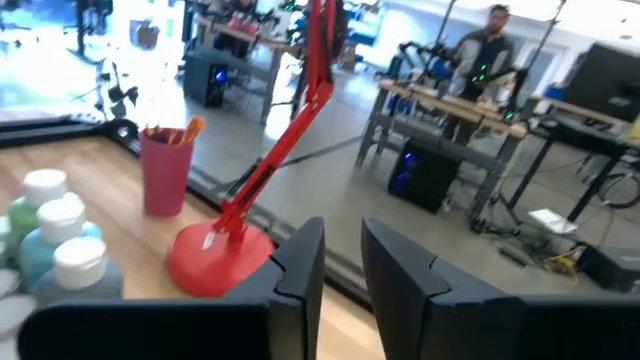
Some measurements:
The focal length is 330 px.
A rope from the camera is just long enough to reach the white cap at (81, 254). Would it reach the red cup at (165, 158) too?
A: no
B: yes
A: no
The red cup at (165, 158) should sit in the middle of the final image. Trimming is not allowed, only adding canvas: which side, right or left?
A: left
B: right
A: left
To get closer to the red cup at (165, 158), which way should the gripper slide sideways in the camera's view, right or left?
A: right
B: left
B: left
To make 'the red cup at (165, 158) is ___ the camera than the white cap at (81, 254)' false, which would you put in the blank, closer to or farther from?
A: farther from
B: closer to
B: closer to
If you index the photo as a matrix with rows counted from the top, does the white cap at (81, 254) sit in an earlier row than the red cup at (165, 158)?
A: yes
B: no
B: no
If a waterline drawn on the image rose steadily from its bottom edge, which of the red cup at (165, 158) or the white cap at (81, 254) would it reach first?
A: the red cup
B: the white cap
B: the white cap
